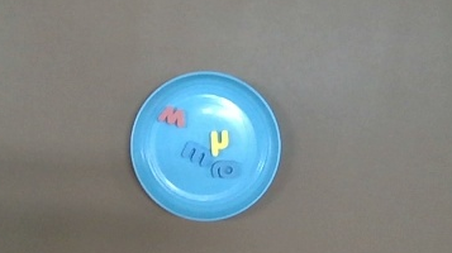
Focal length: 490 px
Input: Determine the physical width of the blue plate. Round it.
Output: 20 centimetres
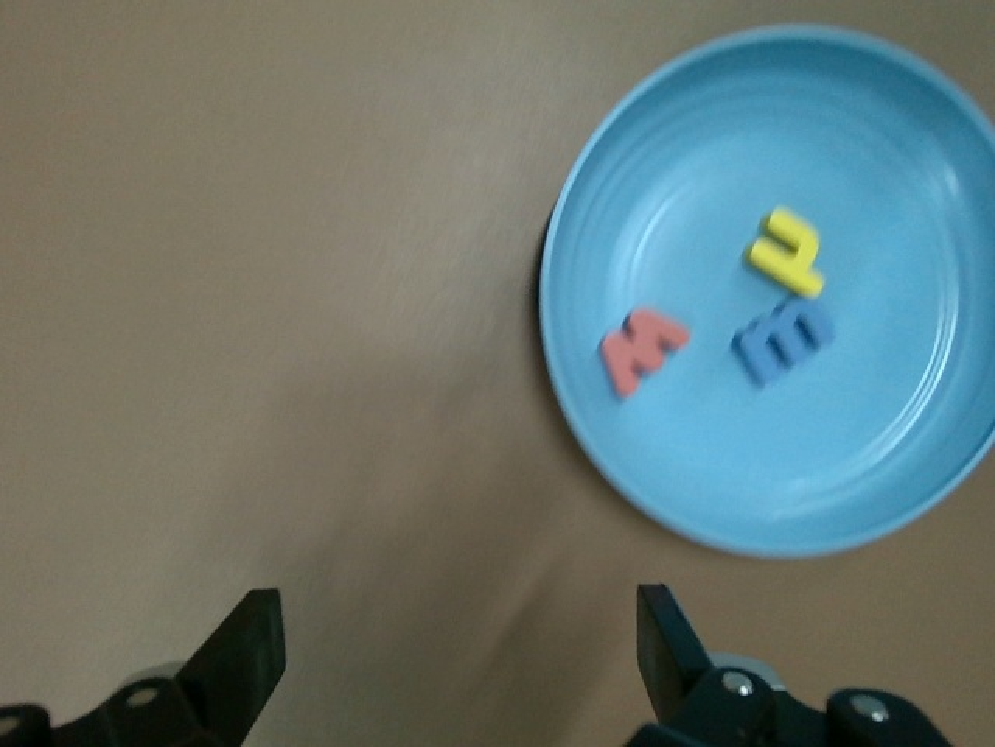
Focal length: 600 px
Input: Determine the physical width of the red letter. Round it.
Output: 2 centimetres
